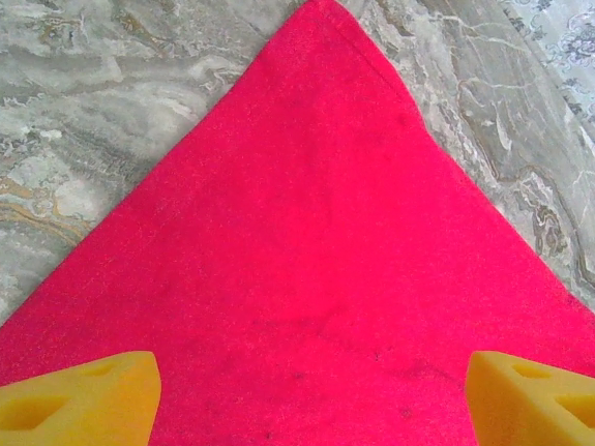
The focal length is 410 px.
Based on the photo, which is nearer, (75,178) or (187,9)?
(75,178)

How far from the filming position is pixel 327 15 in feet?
0.818

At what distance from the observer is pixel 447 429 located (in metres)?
0.259

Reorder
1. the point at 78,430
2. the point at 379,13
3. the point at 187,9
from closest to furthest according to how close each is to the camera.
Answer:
the point at 78,430 → the point at 187,9 → the point at 379,13

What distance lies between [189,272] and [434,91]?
0.714 ft

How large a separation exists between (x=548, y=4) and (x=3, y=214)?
43.9 centimetres

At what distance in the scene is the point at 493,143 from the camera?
32.2cm

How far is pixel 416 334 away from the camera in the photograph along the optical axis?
0.255 m

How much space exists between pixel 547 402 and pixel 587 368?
1.162ft

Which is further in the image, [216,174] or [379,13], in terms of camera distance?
[379,13]

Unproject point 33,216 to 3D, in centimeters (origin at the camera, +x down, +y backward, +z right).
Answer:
(-0.3, -16.8, -10.8)

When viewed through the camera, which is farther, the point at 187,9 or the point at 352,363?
the point at 352,363

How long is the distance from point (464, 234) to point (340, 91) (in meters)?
0.133

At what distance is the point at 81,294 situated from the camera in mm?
171

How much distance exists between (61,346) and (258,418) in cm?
9.6

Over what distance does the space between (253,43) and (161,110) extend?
6.7 cm

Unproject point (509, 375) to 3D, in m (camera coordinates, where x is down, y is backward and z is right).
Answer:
(0.029, -0.075, 0.040)

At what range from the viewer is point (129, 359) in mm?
85

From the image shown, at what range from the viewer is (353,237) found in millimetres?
240

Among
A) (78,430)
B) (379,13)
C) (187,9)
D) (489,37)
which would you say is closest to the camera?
(78,430)

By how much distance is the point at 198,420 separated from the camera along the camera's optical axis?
187mm

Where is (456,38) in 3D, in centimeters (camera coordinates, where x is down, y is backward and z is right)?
(-14.5, -31.5, 12.6)

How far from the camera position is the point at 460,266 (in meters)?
0.281
